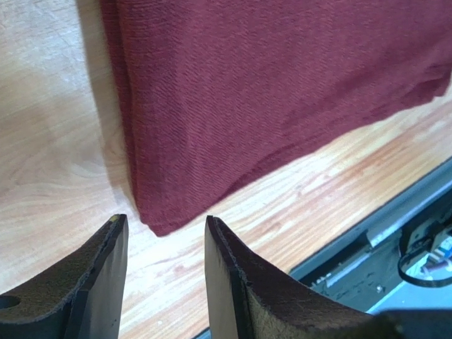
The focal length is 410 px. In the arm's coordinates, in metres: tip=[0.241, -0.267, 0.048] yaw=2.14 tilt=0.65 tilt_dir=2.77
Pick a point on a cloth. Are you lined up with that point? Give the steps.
Cloth: at (280, 43)
Spot straight below the gripper: (118, 179)
Gap right in the image ≈ 0.084 m
Gap up in the image ≈ 0.051 m
Image right, in the arm's axes = (cos(yaw), sin(yaw)) = (cos(2.14), sin(2.14)) = (-0.539, 0.842)
Image up, in the arm's axes = (-sin(yaw), cos(yaw)) = (-0.842, -0.539)
Move = gap right × image right + gap up × image up = 0.084 × (-0.539, 0.842) + 0.051 × (-0.842, -0.539) = (-0.088, 0.043) m
Goal = tip + move = (0.241, -0.267) + (-0.088, 0.043) = (0.153, -0.224) m
Length of the move = √((-0.088)² + 0.043²) = 0.098 m
Lined up (within 0.02 m)? 0.098 ≥ 0.02, so no
